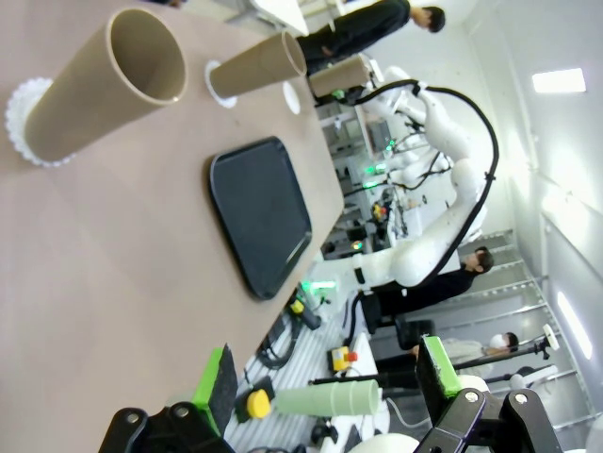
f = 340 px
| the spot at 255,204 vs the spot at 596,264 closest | the spot at 255,204 |
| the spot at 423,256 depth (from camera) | 98 cm |
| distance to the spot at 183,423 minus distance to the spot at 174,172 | -36 cm |
